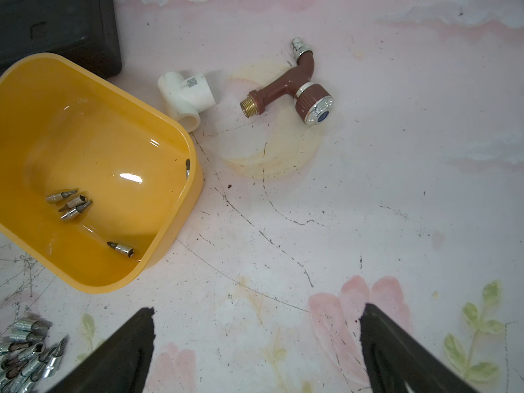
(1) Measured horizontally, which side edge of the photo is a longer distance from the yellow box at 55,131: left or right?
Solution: right
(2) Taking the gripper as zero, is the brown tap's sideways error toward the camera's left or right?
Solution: right
